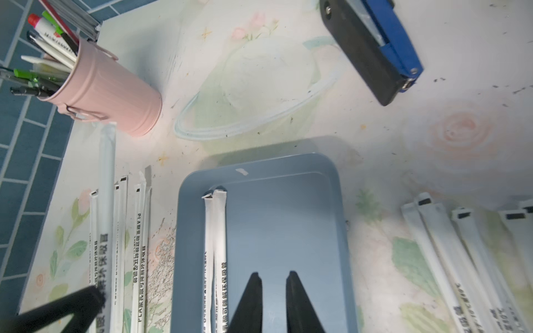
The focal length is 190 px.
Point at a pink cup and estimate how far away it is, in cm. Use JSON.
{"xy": [100, 94], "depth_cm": 25.3}
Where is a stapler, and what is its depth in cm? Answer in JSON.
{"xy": [363, 24], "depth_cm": 20.4}
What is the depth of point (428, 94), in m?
0.201
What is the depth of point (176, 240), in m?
0.216
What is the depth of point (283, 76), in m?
0.265
